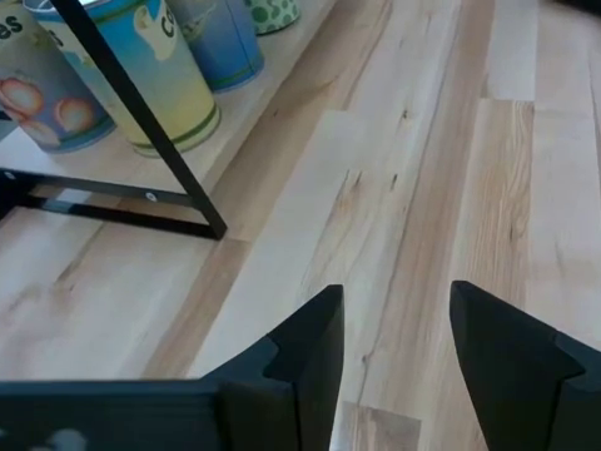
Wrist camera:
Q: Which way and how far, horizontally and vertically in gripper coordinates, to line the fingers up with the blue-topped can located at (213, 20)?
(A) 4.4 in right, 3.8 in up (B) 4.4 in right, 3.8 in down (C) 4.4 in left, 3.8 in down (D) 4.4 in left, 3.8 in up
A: (D)
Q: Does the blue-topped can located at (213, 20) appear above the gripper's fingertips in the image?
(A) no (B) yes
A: (B)
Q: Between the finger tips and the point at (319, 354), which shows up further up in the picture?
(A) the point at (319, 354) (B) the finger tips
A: (B)
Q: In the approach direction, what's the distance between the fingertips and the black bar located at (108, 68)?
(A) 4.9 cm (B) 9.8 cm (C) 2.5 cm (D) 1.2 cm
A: (B)
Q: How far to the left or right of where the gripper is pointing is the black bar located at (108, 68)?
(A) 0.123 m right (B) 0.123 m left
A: (B)
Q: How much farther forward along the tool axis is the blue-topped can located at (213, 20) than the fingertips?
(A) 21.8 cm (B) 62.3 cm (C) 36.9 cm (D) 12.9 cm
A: (A)
